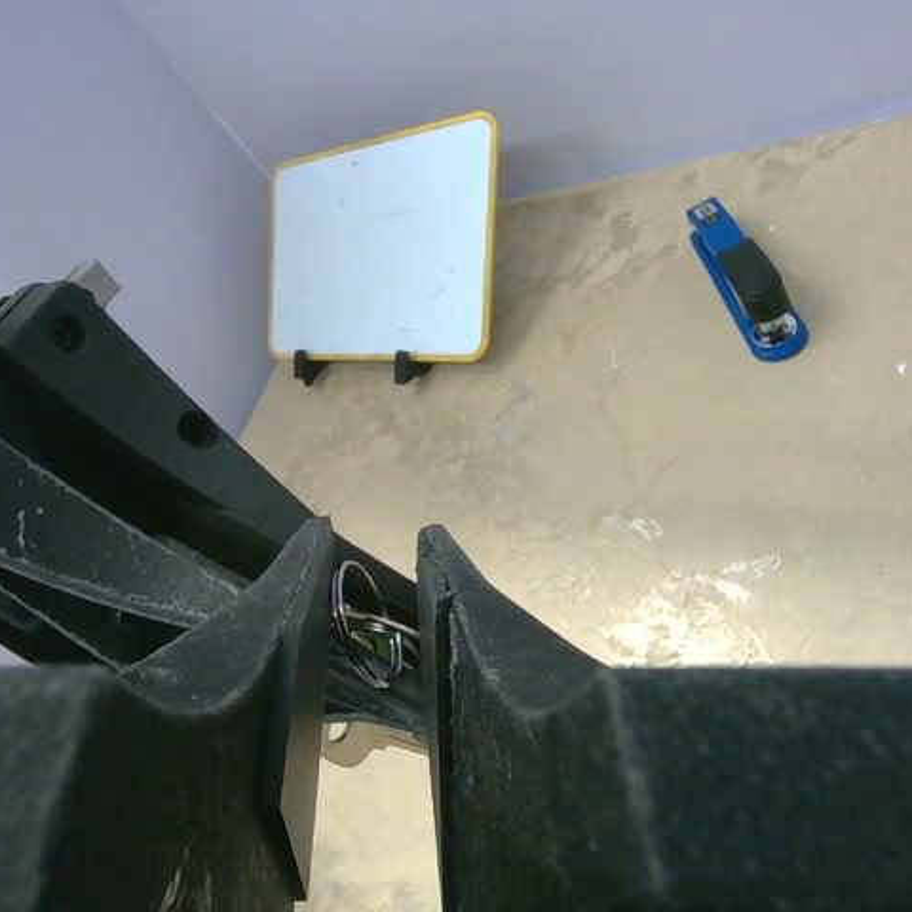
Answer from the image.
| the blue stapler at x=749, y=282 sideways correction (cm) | right 23.9 |
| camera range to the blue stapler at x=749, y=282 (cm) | 48.4 |
